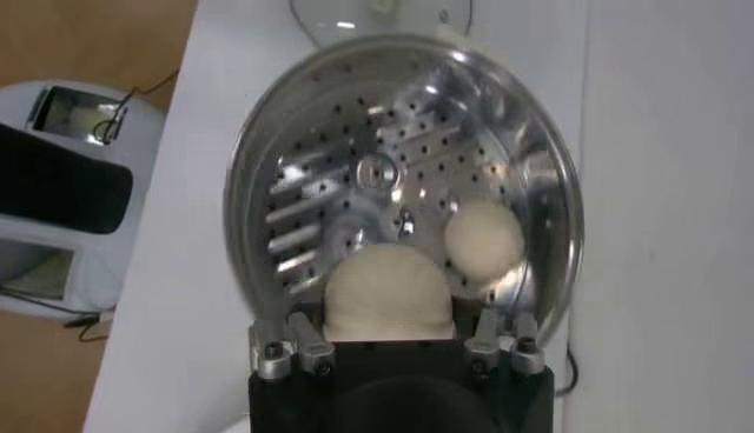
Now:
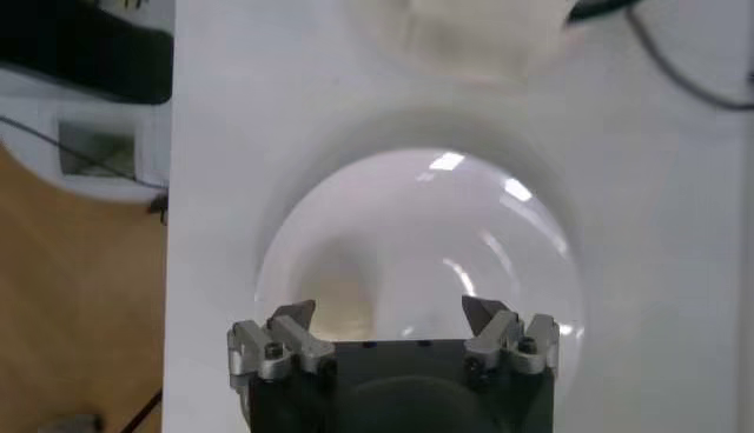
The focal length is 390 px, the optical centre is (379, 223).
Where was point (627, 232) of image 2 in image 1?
out of view
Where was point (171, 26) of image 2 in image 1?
[134, 165]
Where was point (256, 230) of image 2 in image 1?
out of view
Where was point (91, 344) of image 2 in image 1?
out of view
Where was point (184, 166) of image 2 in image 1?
[108, 393]
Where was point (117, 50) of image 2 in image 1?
[75, 188]
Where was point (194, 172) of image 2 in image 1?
[117, 398]
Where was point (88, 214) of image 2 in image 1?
out of view
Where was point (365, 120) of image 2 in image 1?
hidden
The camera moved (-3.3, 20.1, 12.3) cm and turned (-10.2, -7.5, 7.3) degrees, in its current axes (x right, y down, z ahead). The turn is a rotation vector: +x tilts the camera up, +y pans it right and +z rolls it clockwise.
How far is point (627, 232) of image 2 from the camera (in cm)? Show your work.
Match in image 1: out of view, so can't triangulate
Depth by eye ≈ 40.6 cm
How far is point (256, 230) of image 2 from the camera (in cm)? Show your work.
Match in image 1: out of view, so can't triangulate
Depth by eye ≈ 38.5 cm
